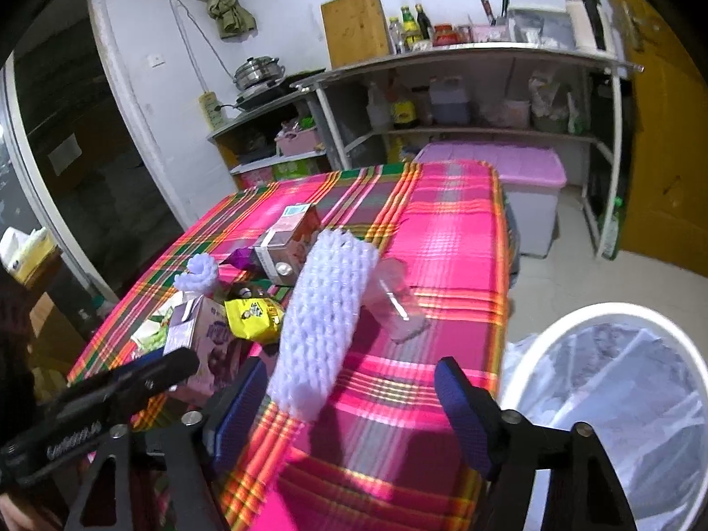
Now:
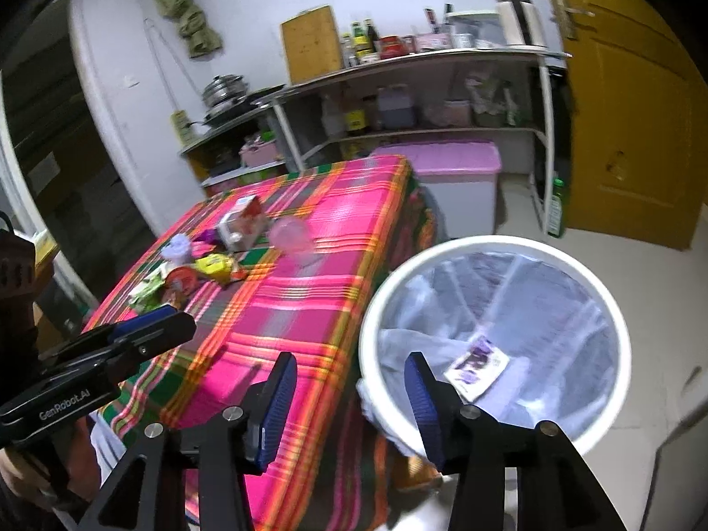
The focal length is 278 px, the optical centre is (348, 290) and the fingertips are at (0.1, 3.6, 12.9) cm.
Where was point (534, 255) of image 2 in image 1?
[654, 328]
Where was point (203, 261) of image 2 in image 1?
[237, 308]
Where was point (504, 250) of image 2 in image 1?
[631, 323]
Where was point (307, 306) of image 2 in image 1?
[421, 424]
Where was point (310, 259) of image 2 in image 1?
[408, 327]
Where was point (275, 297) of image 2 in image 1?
[363, 394]
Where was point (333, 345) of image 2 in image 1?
[466, 499]
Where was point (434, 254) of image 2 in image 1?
[567, 328]
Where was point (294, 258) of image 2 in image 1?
[383, 321]
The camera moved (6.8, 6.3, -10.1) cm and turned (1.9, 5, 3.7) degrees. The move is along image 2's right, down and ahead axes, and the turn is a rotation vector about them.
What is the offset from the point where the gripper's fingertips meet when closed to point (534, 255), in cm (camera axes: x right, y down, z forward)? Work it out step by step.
In image 1: (654, 328)
Lens distortion: too large to triangulate
Depth ≈ 25.1 cm
Right of the camera ≈ 20.1 cm
Down from the camera ≈ -3.8 cm
Offset = (right, down, depth) - fingertips = (20.1, -3.8, 25.1) - (0.1, 3.6, 12.9) = (20.0, -7.4, 12.2) cm
Between the fingers? no
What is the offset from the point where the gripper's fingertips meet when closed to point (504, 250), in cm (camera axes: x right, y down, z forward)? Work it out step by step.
In image 1: (631, 323)
Lens distortion: too large to triangulate
Depth ≈ 27.1 cm
Right of the camera ≈ 17.3 cm
Down from the camera ≈ -4.5 cm
Offset = (right, down, depth) - fingertips = (17.3, -4.5, 27.1) - (0.1, 3.6, 12.9) = (17.2, -8.1, 14.2) cm
Between the fingers? no
